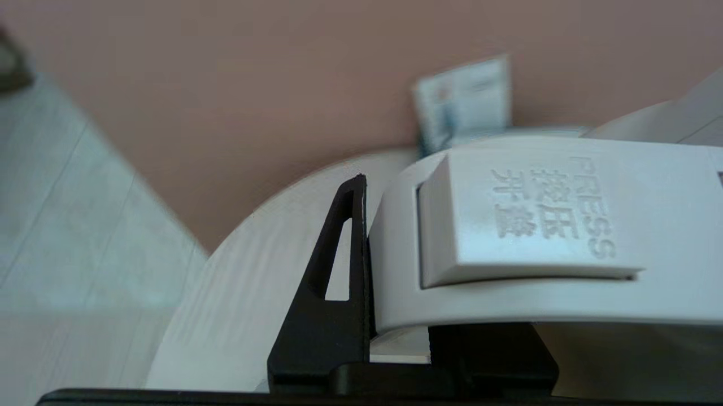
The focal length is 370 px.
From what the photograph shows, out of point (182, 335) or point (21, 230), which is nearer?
point (182, 335)

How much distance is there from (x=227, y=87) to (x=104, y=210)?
1.273 m

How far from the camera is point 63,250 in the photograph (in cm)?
128.3

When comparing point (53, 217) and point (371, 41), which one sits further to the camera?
point (53, 217)

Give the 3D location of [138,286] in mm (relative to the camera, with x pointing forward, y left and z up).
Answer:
(1212, 754, -263)

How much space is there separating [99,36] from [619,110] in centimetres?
60.3

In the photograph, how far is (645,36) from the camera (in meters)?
0.373

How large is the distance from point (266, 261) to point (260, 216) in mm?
64

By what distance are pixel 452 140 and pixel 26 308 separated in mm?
1455

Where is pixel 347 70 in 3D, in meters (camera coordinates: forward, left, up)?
(0.404, 0.019, 0.151)

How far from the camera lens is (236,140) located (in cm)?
51.1

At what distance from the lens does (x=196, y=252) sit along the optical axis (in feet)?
4.213

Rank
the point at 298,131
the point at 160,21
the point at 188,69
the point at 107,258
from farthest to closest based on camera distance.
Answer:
the point at 107,258 > the point at 298,131 > the point at 188,69 > the point at 160,21

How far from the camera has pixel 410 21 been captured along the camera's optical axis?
1.154 feet

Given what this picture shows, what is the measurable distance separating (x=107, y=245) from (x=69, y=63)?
112.5 centimetres

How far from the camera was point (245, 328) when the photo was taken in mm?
394

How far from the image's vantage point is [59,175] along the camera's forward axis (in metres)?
1.468

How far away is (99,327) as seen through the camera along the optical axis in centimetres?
114.0

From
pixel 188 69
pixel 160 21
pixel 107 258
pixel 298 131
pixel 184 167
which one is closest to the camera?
pixel 160 21

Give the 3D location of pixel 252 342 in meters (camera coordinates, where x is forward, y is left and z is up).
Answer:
(0.386, 0.119, -0.142)

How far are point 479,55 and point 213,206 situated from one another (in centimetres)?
51.6

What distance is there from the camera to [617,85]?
0.432 m

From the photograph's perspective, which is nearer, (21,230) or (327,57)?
(327,57)
